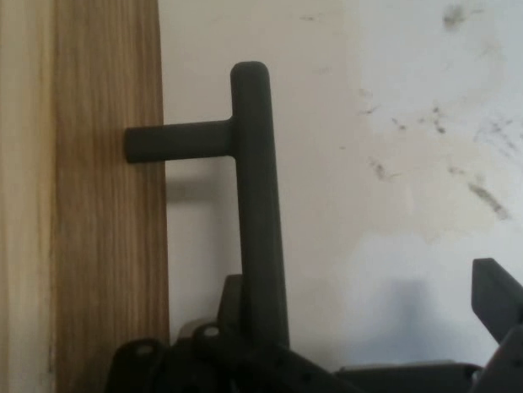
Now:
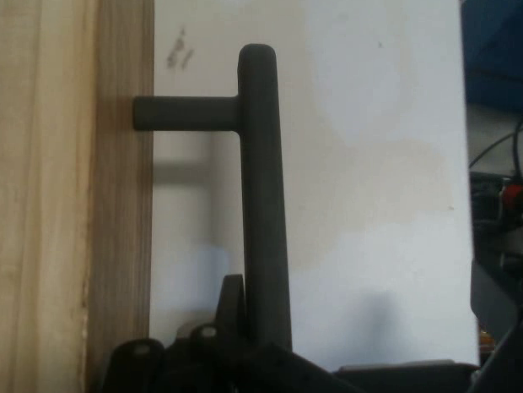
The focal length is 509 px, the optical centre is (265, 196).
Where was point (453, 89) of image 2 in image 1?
out of view
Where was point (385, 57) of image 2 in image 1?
out of view
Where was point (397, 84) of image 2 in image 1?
out of view
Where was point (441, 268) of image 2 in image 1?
out of view
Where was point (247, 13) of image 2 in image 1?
out of view
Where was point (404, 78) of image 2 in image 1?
out of view
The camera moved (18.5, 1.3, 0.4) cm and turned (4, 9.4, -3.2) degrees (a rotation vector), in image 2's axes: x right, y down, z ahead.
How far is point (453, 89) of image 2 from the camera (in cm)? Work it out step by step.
In image 1: out of view, so can't triangulate
Depth by eye ≈ 29.0 cm
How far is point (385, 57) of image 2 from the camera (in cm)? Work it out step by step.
In image 1: out of view, so can't triangulate
Depth by eye ≈ 29.1 cm
